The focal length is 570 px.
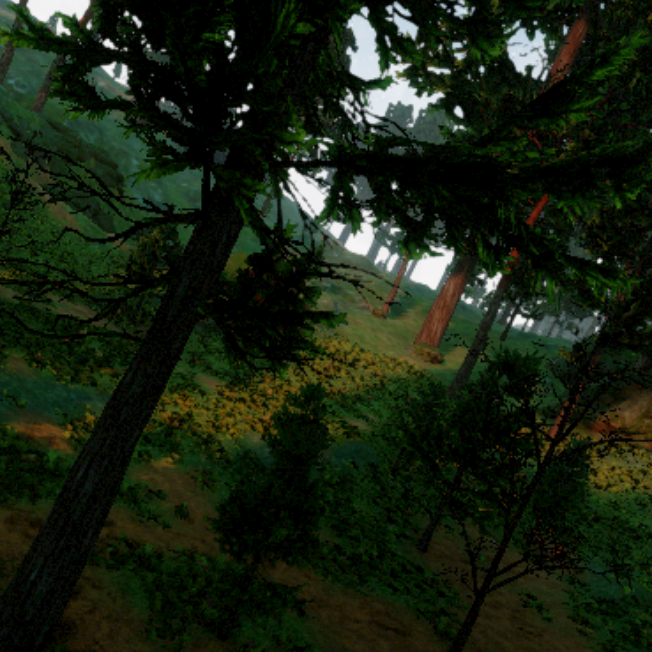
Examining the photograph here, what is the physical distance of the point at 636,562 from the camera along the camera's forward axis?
19.8 m

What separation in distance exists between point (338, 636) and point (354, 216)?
24.5ft

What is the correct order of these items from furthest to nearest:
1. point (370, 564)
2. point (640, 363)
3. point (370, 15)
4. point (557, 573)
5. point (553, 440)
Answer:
point (640, 363)
point (557, 573)
point (370, 564)
point (553, 440)
point (370, 15)

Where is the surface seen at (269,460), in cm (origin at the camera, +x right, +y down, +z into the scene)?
(-183, 429, 1748)

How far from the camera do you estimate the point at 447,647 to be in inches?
432

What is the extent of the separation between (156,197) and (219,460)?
53.6 meters

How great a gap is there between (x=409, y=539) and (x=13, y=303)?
16.2m

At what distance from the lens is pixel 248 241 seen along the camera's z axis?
2526 inches

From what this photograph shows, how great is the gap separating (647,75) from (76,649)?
40677 millimetres

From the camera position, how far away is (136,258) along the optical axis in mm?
28327

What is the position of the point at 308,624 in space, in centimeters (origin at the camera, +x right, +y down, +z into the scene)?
(-34, 547, 986)

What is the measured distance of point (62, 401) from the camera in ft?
50.1

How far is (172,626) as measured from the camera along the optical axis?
8170 mm

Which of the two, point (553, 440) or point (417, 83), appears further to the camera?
point (417, 83)

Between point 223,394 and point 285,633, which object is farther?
point 223,394

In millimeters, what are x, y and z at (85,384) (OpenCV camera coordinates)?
(-7410, 1821, 16726)

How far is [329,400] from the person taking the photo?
86.9 feet

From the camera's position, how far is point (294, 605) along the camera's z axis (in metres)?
7.83

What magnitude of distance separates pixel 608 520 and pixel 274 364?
21.9 metres

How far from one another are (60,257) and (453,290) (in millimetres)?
28206

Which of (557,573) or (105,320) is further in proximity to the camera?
(105,320)

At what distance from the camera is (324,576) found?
12003 mm

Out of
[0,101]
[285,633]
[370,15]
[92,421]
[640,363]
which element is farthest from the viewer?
[0,101]
